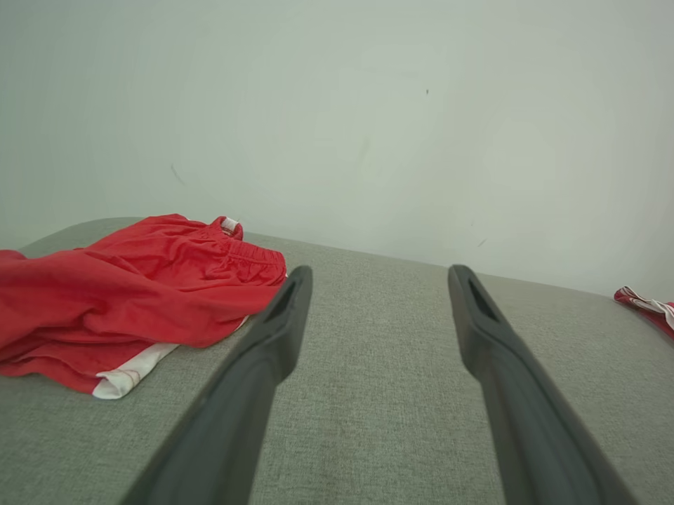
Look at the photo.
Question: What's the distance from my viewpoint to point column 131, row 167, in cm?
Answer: around 59.9 centimeters

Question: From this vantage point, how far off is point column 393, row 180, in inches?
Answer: around 23.1 inches

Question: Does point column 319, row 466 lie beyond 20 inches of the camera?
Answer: no

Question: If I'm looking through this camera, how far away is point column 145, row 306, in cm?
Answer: around 24.0 centimeters

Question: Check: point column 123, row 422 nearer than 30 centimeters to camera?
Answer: yes

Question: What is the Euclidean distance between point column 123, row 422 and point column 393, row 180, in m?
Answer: around 0.491 meters

